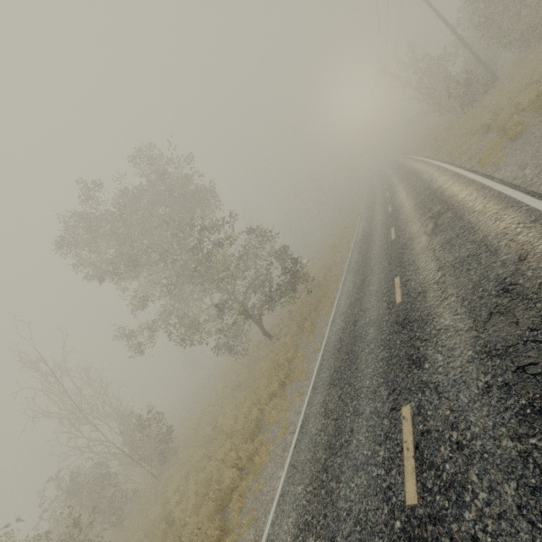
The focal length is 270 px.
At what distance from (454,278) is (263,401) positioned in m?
8.51

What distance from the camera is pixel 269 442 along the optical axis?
28.2ft

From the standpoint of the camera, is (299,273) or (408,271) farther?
(299,273)

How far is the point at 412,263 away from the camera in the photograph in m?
8.78

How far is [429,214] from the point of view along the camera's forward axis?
10859mm

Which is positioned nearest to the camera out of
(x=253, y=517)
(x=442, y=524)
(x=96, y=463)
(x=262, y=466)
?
(x=442, y=524)

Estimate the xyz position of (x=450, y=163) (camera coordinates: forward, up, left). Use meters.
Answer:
(14.80, 5.90, -9.78)

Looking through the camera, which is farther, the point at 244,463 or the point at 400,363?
the point at 244,463

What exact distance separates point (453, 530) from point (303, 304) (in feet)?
49.2

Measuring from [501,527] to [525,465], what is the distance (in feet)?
2.13

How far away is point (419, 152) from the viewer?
2736 cm

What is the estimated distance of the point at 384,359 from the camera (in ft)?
20.4

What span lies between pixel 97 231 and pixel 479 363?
50.0ft

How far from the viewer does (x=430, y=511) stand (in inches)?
127

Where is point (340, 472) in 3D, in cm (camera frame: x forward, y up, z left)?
(486, -360, -125)

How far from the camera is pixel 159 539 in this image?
9.34 metres

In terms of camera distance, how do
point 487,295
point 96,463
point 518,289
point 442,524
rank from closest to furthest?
point 442,524 < point 518,289 < point 487,295 < point 96,463

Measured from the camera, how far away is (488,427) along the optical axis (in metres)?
3.39

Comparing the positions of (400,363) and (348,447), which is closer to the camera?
(348,447)

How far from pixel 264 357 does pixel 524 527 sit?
1558 centimetres

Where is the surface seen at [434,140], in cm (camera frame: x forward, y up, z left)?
(2489, 1202, -1505)

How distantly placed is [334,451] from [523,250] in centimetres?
537

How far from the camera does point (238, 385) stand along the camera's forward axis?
17094mm
